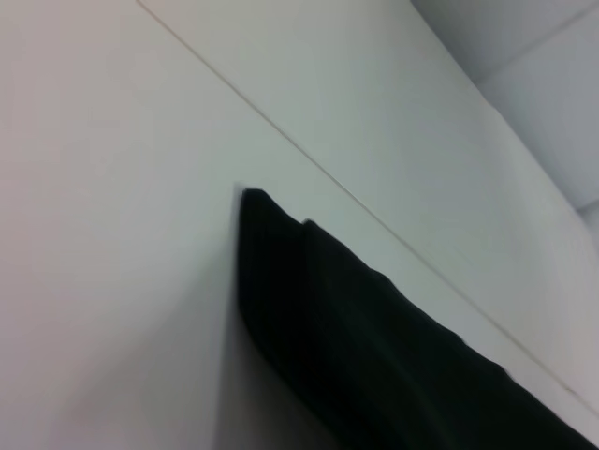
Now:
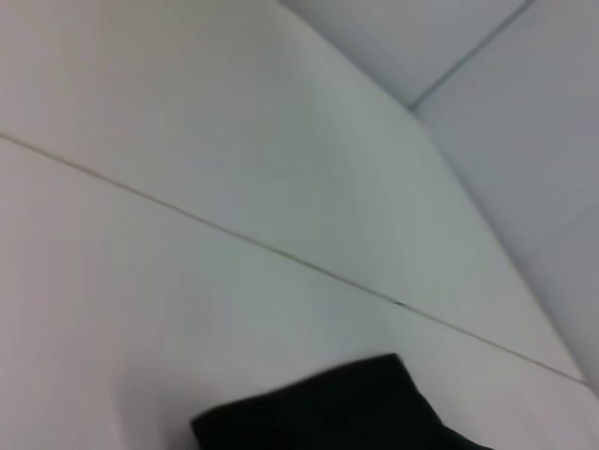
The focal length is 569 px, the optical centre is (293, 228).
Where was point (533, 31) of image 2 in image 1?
out of view
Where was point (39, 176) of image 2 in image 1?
[376, 235]
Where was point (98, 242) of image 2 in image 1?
[401, 286]
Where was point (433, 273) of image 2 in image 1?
[580, 365]
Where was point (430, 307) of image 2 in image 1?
[577, 393]
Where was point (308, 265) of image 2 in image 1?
[501, 333]
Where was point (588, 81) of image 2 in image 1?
out of view
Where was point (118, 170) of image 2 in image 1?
[406, 237]
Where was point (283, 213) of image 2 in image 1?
[487, 287]
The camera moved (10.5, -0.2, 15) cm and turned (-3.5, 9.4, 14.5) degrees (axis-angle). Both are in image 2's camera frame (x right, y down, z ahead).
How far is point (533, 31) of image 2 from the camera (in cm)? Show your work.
In image 1: out of view, so can't triangulate
Depth by eye ≈ 101.4 cm
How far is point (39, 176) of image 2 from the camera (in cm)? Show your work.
In image 1: (376, 235)
Lens distortion: small
With the camera's turn undone = (376, 235) rotated by (3.5, -9.4, -14.5) degrees = (278, 191)
Disparity in x = 278 - 39 = 239 px
Pixels from centre = 278 - 293 = -15 px
Depth = (focal length * move right - pixels from centre * move ahead) / disparity = (569 * 10.5 - (-15) * 15) / 239 = (5974.5 - (-225)) / 239 = 6199.5 / 239 = 25.9 cm
